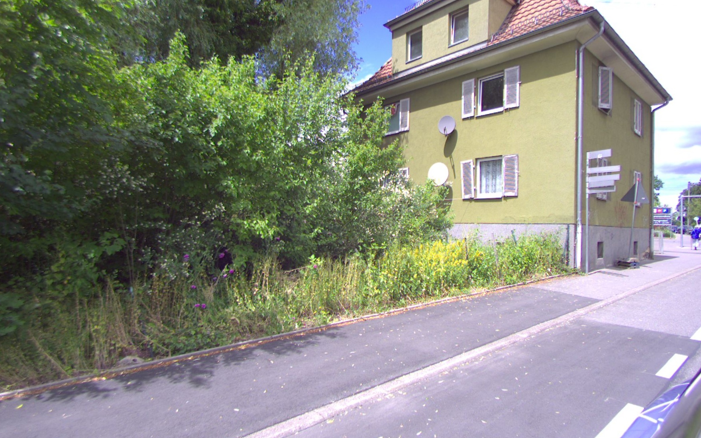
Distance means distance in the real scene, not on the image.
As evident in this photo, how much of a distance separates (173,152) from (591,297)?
803 cm

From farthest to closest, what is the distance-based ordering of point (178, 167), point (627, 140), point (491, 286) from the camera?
point (627, 140) → point (491, 286) → point (178, 167)

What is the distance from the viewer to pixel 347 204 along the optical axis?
835 cm

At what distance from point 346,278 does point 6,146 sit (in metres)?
4.62

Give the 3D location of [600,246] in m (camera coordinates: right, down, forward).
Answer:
(7.90, 0.83, 12.88)

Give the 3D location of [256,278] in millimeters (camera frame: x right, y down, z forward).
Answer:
(-1418, 861, 5856)

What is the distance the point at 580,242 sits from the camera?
11.5m

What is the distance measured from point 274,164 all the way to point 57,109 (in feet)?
10.9

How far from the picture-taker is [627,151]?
14.9 metres

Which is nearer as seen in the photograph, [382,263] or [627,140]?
[382,263]

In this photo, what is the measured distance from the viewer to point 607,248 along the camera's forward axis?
13344mm

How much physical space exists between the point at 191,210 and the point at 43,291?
7.74 ft

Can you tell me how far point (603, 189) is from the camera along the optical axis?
36.6 feet

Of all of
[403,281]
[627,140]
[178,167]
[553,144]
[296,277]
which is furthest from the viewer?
[627,140]

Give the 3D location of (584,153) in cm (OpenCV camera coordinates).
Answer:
(678, -183, 1183)

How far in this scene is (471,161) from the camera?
45.6ft

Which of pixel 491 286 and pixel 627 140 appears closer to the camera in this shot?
pixel 491 286

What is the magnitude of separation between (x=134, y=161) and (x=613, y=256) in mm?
14712

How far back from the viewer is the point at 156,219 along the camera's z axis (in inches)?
246

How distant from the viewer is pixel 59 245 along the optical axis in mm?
4524

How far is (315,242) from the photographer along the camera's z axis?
6899mm

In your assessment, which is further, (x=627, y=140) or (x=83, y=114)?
(x=627, y=140)

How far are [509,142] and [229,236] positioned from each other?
10043 mm
